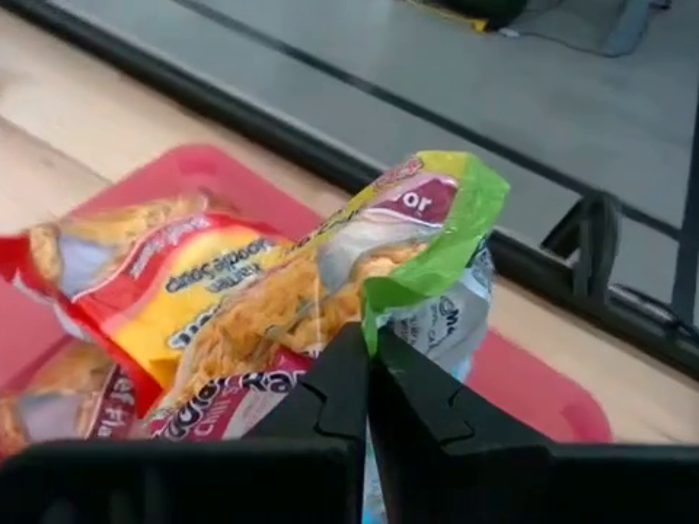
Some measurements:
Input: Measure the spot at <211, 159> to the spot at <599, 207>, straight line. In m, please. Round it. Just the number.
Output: 0.26
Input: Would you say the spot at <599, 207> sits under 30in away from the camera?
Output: yes
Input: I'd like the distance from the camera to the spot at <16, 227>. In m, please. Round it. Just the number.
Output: 0.28
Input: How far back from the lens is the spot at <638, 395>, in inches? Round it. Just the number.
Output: 12
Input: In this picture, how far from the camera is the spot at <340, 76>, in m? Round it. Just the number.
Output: 2.01
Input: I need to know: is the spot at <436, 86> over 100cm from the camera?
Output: yes
